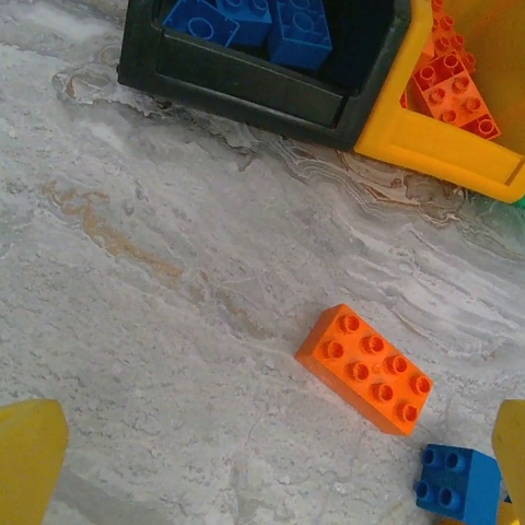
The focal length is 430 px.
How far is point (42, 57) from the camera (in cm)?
20.5
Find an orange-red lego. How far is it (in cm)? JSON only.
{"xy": [345, 352], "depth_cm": 19.6}
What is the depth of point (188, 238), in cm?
20.8
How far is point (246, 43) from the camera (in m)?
0.25
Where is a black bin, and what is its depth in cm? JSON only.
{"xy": [323, 106], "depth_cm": 21.3}
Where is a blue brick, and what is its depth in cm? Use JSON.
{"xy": [458, 487], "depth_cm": 19.6}
